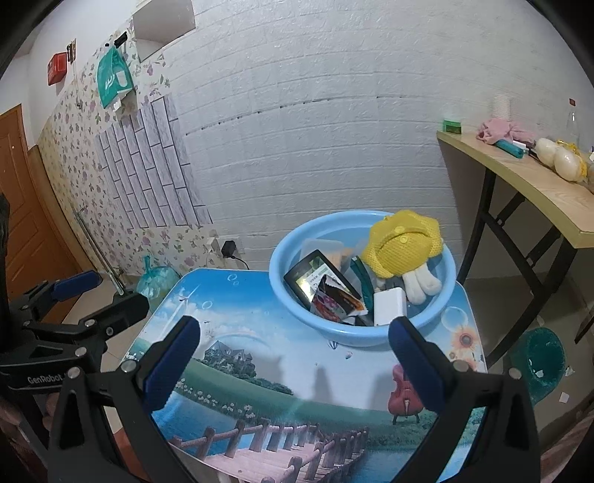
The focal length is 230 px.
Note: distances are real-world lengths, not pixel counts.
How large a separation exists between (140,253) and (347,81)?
1.419 meters

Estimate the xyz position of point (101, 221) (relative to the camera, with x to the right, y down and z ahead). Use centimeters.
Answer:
(-129.8, -19.1, 111.2)

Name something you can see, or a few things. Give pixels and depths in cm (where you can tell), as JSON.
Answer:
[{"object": "wooden side table", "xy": [535, 189]}, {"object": "tied green bag", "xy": [158, 281], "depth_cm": 106.9}, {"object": "white block", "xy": [388, 307], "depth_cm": 24.9}, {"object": "teal bin", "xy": [540, 357]}, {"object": "yellow plush toy", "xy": [403, 243], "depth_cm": 25.6}, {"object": "light blue basin", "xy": [293, 308], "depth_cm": 23.9}]

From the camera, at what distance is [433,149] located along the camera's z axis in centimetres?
58.8

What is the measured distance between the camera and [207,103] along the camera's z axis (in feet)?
2.056

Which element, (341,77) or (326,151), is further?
(326,151)

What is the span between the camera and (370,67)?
0.481 m

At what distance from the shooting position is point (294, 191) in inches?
31.19

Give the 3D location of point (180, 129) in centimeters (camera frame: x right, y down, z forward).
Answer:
(-43.2, -46.1, 69.8)

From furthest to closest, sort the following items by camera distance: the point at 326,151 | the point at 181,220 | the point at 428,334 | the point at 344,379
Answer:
the point at 181,220, the point at 326,151, the point at 428,334, the point at 344,379

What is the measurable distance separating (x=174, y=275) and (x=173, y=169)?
2.057ft

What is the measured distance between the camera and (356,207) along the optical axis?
78.2 cm

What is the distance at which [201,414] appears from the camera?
224 mm

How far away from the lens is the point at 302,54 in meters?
0.492

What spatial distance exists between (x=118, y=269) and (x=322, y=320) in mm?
1815

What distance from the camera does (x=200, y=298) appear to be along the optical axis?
0.420 metres

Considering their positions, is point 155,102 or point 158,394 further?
point 155,102

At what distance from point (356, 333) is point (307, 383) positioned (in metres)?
0.112
